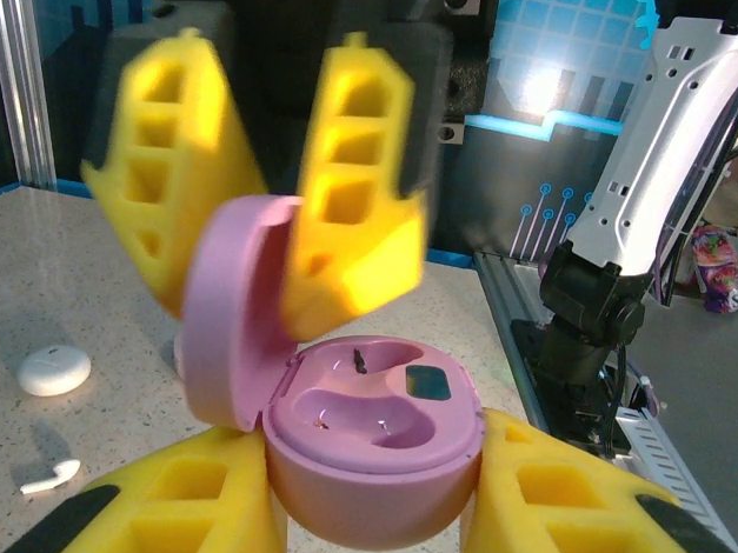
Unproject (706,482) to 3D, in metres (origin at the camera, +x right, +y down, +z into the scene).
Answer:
(0.296, 0.181, 0.398)

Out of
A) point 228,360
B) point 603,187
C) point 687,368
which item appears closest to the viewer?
point 228,360

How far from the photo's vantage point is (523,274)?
71.9 cm

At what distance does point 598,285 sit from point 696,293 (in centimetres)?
49.2

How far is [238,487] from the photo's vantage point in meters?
0.068

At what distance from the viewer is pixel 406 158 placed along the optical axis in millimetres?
91

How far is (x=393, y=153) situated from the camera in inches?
3.62

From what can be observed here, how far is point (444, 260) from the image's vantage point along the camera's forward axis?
2.499 feet

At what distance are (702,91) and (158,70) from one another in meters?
0.372

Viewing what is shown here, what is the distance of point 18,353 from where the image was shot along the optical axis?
0.387 meters

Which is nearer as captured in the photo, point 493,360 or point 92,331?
point 92,331

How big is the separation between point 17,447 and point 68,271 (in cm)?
25.1

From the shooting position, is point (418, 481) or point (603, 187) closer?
point (418, 481)

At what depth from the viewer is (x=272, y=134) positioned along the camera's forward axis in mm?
148

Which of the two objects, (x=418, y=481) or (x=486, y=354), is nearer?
(x=418, y=481)

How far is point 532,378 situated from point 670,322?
0.335 m

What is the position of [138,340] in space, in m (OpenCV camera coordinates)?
(-0.218, 0.060, 0.430)

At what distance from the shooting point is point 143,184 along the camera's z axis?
10.5cm

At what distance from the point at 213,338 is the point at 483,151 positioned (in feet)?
2.258

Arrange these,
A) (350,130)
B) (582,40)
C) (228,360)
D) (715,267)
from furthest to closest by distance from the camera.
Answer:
(715,267) > (582,40) > (350,130) > (228,360)

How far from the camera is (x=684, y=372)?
0.553 meters

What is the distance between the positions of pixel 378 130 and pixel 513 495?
71 mm

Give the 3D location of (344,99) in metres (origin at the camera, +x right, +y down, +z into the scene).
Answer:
(-0.005, -0.038, 0.098)
